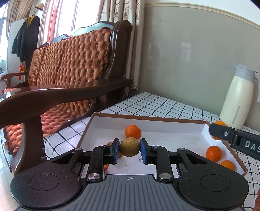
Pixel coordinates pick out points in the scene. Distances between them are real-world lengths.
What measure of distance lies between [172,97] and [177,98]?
0.107 feet

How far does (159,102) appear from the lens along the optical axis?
0.556 m

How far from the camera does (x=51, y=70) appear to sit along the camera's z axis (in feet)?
2.709

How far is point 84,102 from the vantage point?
2.015ft

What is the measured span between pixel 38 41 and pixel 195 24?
1.940 meters

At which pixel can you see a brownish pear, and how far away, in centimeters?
[129, 146], 13.1 centimeters

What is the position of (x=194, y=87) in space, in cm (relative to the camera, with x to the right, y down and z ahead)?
(33.7, -12.9, 55.2)

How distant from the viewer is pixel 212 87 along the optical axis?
50.1 cm

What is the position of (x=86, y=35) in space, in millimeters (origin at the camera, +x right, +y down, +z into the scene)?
(-268, -476, 606)

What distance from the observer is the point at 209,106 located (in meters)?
0.535

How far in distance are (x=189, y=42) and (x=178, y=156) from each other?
24.42 inches

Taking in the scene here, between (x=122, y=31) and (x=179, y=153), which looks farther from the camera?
(x=122, y=31)

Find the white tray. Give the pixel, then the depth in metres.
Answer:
[104,128], 0.309 metres

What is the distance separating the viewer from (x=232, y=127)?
372mm

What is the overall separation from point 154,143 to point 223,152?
18.6 centimetres

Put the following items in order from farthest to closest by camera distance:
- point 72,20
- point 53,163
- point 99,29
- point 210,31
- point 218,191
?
point 72,20 → point 99,29 → point 210,31 → point 53,163 → point 218,191

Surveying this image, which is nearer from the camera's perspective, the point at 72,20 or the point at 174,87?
the point at 174,87

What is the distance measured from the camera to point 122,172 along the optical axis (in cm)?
20.0

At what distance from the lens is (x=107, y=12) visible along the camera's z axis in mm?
566
